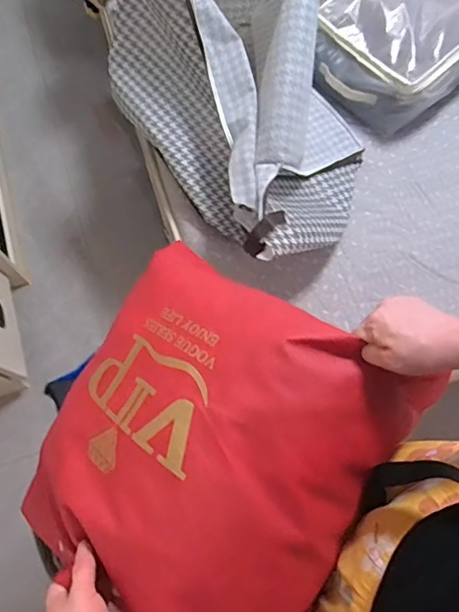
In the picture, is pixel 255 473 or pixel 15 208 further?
pixel 15 208

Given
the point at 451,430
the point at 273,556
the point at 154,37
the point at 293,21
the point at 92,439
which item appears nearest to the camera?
the point at 273,556

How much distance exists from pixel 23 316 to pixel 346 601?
1350 millimetres

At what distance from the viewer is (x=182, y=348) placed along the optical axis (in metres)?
0.537

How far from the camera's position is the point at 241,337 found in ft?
1.673

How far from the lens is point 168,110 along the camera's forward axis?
3.366ft

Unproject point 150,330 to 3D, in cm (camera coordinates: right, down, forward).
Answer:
(-9.3, 2.8, 58.3)

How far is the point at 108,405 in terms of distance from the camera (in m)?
0.560

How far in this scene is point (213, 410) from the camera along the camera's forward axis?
19.34 inches

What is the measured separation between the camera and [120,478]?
0.498 metres

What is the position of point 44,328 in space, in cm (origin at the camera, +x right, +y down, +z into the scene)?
(-59.6, 7.2, 159.6)

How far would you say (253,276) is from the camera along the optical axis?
1.035 m

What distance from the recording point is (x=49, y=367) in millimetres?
1601

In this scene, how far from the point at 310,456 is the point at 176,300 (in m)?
0.236

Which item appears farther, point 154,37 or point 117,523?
point 154,37

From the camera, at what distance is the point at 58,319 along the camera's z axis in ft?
5.276

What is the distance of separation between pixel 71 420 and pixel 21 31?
2065 mm

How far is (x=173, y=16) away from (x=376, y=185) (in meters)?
0.567

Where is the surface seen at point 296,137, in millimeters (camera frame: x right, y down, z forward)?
(120, -300, 855)

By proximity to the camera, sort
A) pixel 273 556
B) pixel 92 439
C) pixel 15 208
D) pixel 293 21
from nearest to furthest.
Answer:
pixel 273 556
pixel 92 439
pixel 293 21
pixel 15 208

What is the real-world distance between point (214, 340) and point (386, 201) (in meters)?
0.748

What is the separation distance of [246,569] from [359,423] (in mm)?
173

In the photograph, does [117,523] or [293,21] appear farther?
[293,21]
